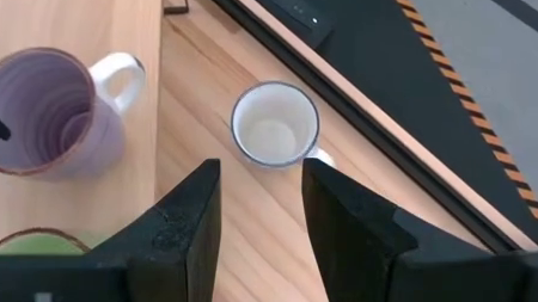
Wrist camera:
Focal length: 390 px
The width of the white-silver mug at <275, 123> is 8.7cm.
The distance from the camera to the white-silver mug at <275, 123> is 38.9cm.
